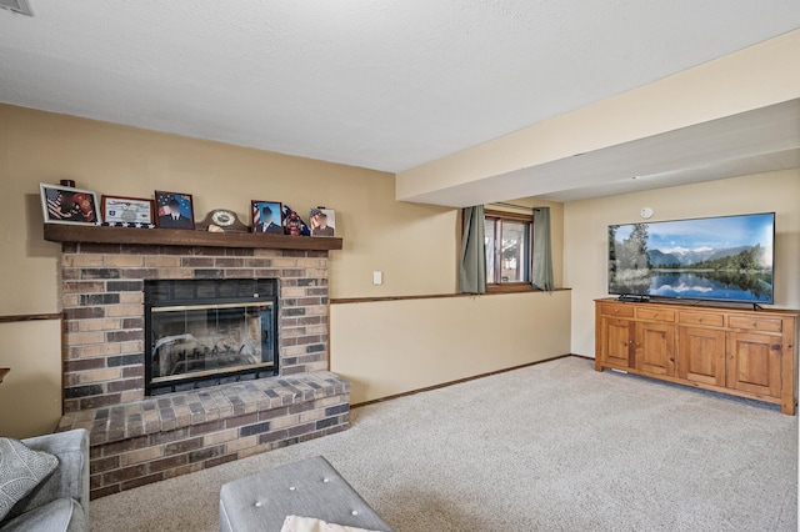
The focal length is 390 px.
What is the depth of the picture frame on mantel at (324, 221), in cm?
332.6
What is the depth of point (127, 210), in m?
2.586
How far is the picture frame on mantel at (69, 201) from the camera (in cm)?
236.7
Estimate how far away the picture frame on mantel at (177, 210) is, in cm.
272.9
